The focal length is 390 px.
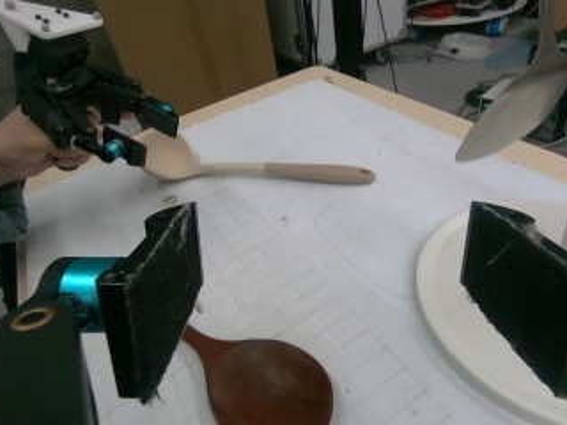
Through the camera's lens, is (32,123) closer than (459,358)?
No

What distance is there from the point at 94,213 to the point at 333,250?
1.022 feet

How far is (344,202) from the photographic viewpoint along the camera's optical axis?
41.5cm

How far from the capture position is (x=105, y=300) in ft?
0.22

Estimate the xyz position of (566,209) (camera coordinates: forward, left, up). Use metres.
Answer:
(0.331, -0.249, 0.002)

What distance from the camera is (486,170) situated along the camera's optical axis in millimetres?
413

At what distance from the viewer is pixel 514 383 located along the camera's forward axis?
0.23 m

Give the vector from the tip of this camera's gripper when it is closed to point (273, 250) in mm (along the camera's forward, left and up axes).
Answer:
(265, 21, -29)

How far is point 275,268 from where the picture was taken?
359 mm

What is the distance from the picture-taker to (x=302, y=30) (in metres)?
2.15

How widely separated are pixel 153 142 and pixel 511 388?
1.510 ft

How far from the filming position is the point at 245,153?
53.5 cm

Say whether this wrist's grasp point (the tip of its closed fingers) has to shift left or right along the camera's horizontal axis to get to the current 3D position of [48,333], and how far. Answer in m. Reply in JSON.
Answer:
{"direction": "left", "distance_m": 0.047}

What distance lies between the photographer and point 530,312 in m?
0.08

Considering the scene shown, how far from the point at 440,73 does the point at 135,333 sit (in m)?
2.46

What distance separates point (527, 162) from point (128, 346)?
1.517 ft

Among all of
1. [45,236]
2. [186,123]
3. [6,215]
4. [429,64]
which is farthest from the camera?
[429,64]

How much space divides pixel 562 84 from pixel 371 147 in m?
0.26

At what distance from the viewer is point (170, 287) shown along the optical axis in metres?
0.08

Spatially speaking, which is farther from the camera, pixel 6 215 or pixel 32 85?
pixel 6 215

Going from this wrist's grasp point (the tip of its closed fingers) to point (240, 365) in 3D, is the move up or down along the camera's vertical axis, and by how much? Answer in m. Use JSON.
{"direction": "down", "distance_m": 0.101}

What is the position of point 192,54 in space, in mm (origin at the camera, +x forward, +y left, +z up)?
(1849, 436, 761)

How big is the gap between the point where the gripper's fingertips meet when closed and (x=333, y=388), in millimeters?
190

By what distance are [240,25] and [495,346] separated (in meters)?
1.95

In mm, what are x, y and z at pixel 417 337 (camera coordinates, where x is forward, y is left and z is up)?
(280, -99, -92)

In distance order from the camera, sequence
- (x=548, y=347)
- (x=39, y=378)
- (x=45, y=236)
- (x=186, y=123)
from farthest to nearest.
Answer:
(x=186, y=123)
(x=45, y=236)
(x=548, y=347)
(x=39, y=378)

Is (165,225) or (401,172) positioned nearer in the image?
(165,225)
